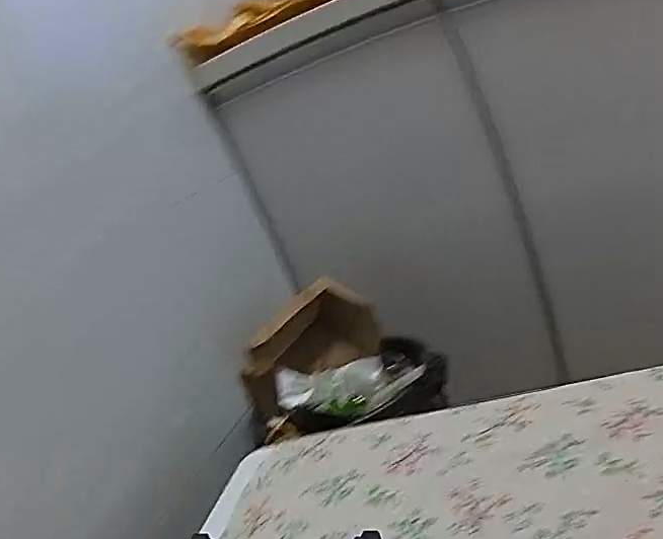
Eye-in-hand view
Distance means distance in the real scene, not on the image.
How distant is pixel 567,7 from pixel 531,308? I'd say 467mm.
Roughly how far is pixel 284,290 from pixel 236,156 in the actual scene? I get 239mm.
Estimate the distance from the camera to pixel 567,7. It's about 785mm away.
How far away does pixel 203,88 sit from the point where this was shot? The depth is 976mm.
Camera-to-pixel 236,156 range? Roughly 1019mm from the viewpoint.
